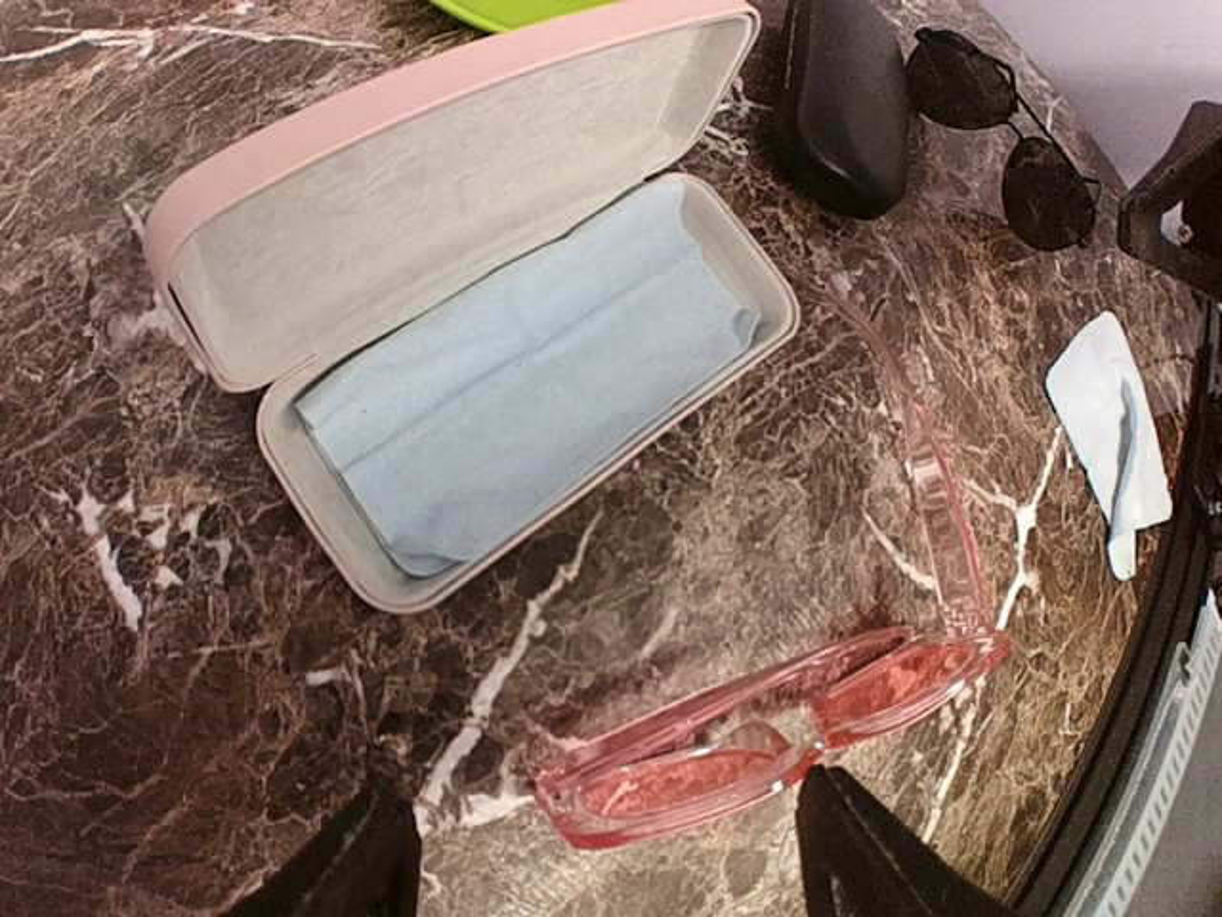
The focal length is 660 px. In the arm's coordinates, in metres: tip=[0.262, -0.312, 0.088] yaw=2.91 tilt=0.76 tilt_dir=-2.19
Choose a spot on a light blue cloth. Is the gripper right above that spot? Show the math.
Light blue cloth: at (461, 425)
Where the gripper would land: (511, 742)
Gap right in the picture: about -0.016 m
Gap up in the picture: about 0.084 m
Picture right, in the arm's axes = (cos(yaw), sin(yaw)) = (cos(2.91), sin(2.91)) = (-0.973, 0.230)
Picture up, in the arm's axes = (-sin(yaw), cos(yaw)) = (-0.230, -0.973)
Move = gap right * picture right + gap up * picture up = -0.016 * (-0.973, 0.230) + 0.084 * (-0.230, -0.973) = (-0.004, -0.085) m
Goal = tip + move = (0.262, -0.312) + (-0.004, -0.085) = (0.258, -0.397) m
Distance to move = sqrt((-0.004)^2 + (-0.085)^2) = 0.085 m
Lined up (within 0.02 m)? 0.085 >= 0.02, so no
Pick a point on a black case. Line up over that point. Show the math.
Black case: at (842, 106)
Where the gripper would land: (511, 742)
Gap right in the picture: about 0.117 m
Gap up in the picture: about 0.222 m
Picture right, in the arm's axes = (cos(yaw), sin(yaw)) = (cos(2.91), sin(2.91)) = (-0.973, 0.230)
Picture up, in the arm's axes = (-sin(yaw), cos(yaw)) = (-0.230, -0.973)
Move = gap right * picture right + gap up * picture up = 0.117 * (-0.973, 0.230) + 0.222 * (-0.230, -0.973) = (-0.165, -0.189) m
Goal = tip + move = (0.262, -0.312) + (-0.165, -0.189) = (0.097, -0.501) m
Distance to move = sqrt((-0.165)^2 + (-0.189)^2) = 0.251 m
Lined up before the move (within 0.02 m)? 0.251 >= 0.02, so no
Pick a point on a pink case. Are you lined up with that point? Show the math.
Pink case: at (340, 220)
Where the gripper would land: (511, 742)
Gap right in the picture: about -0.051 m
Gap up in the picture: about 0.116 m
Picture right, in the arm's axes = (cos(yaw), sin(yaw)) = (cos(2.91), sin(2.91)) = (-0.973, 0.230)
Picture up, in the arm's axes = (-sin(yaw), cos(yaw)) = (-0.230, -0.973)
Move = gap right * picture right + gap up * picture up = -0.051 * (-0.973, 0.230) + 0.116 * (-0.230, -0.973) = (0.023, -0.125) m
Goal = tip + move = (0.262, -0.312) + (0.023, -0.125) = (0.285, -0.437) m
Distance to move = sqrt(0.023^2 + (-0.125)^2) = 0.127 m
Lined up (within 0.02 m)? 0.127 >= 0.02, so no
